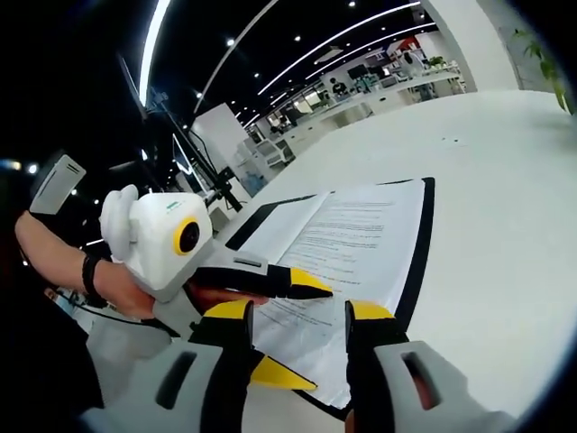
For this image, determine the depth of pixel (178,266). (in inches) 4.4
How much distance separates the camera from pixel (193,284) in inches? 6.1
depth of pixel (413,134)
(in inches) 15.5
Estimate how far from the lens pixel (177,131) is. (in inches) 23.5
